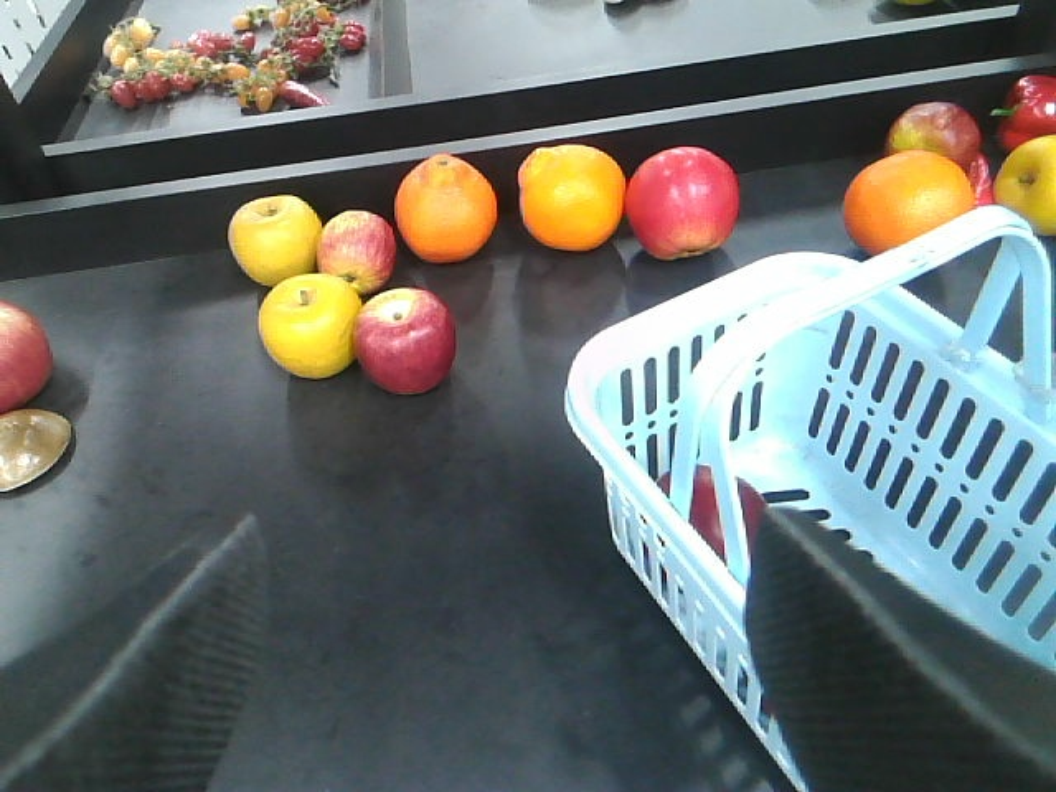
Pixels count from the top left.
A sideways reach starts at the orange seen at 573,185 and ends at the basket handle seen at 1020,256. Which image direction is that, right or left?
Right
Suppose a lens blur is added that grows stronger with distance from the camera. Which of the basket handle seen at 1020,256 or the orange seen at 573,185 would be less blurred?
The basket handle
Pushing the orange seen at 573,185 in a straight line until it touches the basket handle seen at 1020,256: which way does the orange seen at 573,185 travel in the camera's view, left or right?
Right
